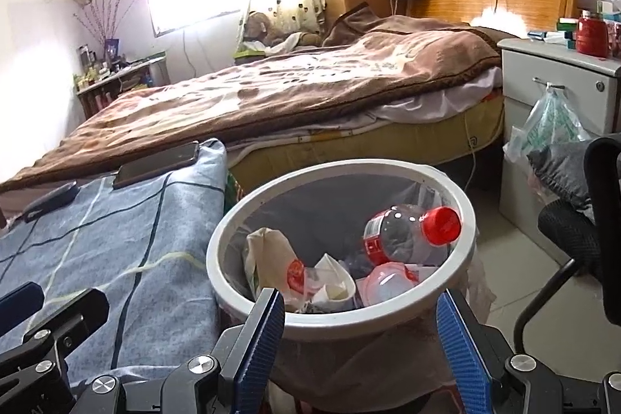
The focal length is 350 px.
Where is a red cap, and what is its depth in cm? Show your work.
Position in the image: (442, 225)
Edge pixels: (435, 208), (447, 243)
Span in the image = √((447 - 435)² + (243 - 208)²) = 37 px
Physical span ≈ 2.9 cm
Distance from the camera = focal length · physical span / span in the image = 350 · 2.9 / 37 = 27.4 cm
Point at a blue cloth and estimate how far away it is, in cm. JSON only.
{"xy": [135, 242], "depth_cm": 32.2}
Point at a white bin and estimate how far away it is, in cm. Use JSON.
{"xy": [379, 357], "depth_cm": 23.7}
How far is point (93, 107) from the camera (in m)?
2.109
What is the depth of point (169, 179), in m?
0.415
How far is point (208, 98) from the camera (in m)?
1.202
